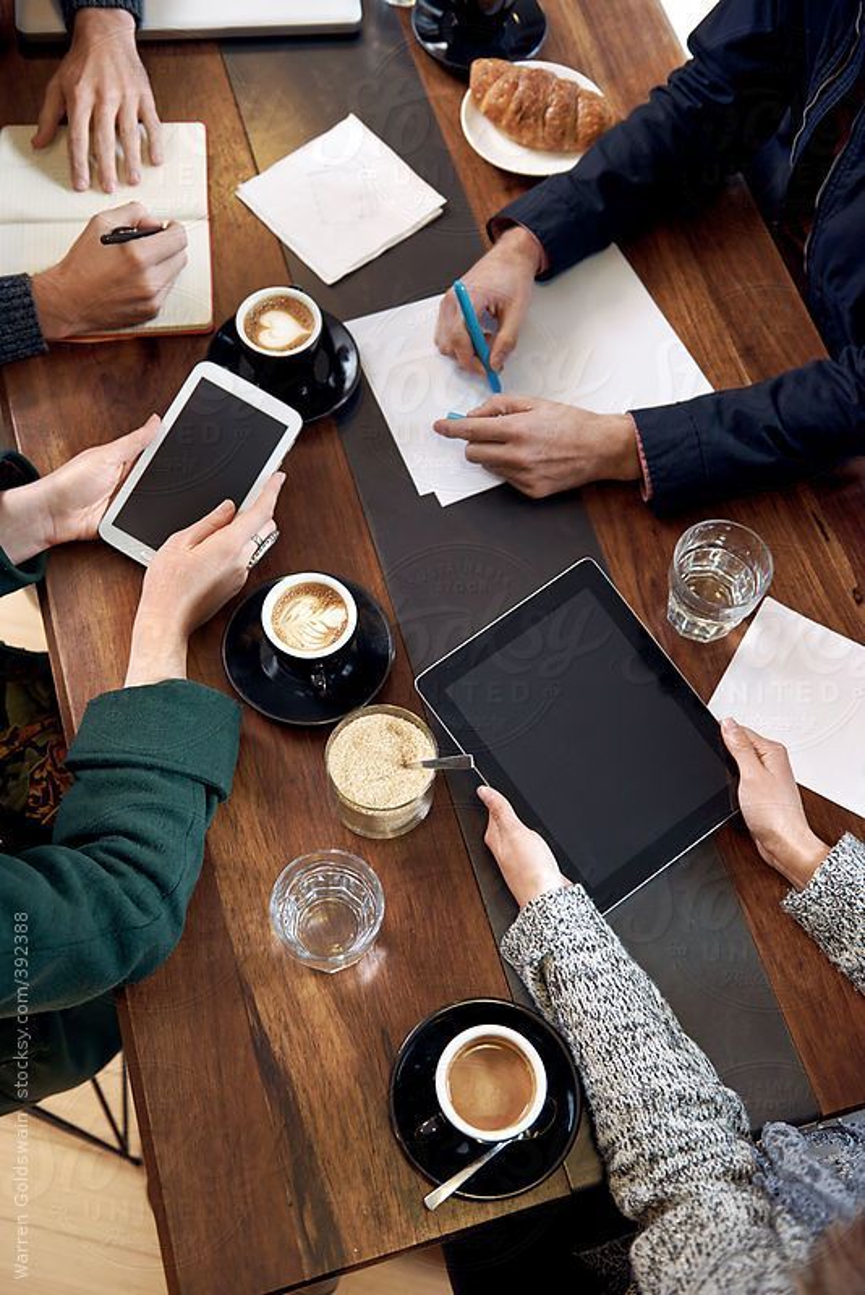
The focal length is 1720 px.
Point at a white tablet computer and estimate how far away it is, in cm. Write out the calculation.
Location: (200, 460)
Edges: (114, 544), (271, 395)
Apparent size = sqrt((271 - 114)**2 + (544 - 395)**2) = 216 px
Physical size ~ 19.9 cm
Distance = focal length * physical size / apparent size = 1720 * 19.9 / 216 = 158.5 cm
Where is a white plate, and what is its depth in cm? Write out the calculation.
Location: (507, 146)
Edges: (480, 156), (596, 86)
Apparent size = sqrt((596 - 480)**2 + (156 - 86)**2) = 135 px
Physical size ~ 14.2 cm
Distance = focal length * physical size / apparent size = 1720 * 14.2 / 135 = 180.9 cm
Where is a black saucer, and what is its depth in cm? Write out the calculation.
Location: (454, 1145)
Edges: (409, 1036), (554, 1169)
Apparent size = sqrt((554 - 409)**2 + (1169 - 1036)**2) = 197 px
Physical size ~ 15.9 cm
Distance = focal length * physical size / apparent size = 1720 * 15.9 / 197 = 138.8 cm
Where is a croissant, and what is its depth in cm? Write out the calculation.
Location: (538, 106)
Edges: (470, 78), (603, 131)
Apparent size = sqrt((603 - 470)**2 + (131 - 78)**2) = 143 px
Physical size ~ 14.9 cm
Distance = focal length * physical size / apparent size = 1720 * 14.9 / 143 = 179.2 cm
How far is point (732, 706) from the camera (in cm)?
157.3
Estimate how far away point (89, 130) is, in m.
1.73
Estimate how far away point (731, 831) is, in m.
1.52
